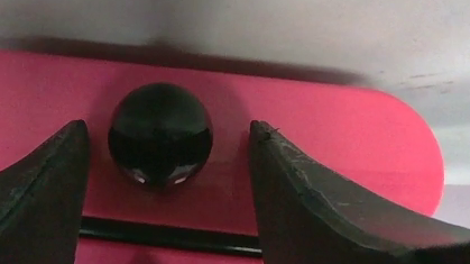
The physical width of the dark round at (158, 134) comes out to 1.2 inches.
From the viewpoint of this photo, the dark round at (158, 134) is 5.4 inches away.
